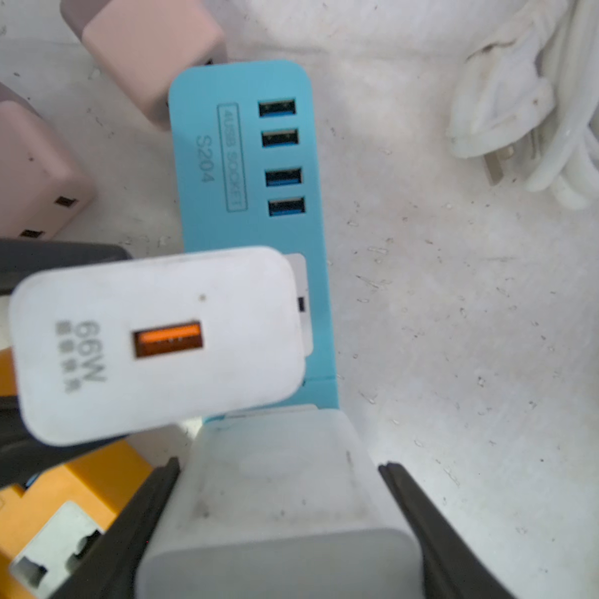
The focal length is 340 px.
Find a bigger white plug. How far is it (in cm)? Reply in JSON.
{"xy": [147, 344], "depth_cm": 5.7}
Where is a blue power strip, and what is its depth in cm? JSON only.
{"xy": [240, 107], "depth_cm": 11.4}
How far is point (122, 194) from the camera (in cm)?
14.4
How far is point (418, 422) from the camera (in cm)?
15.0
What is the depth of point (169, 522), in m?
0.069
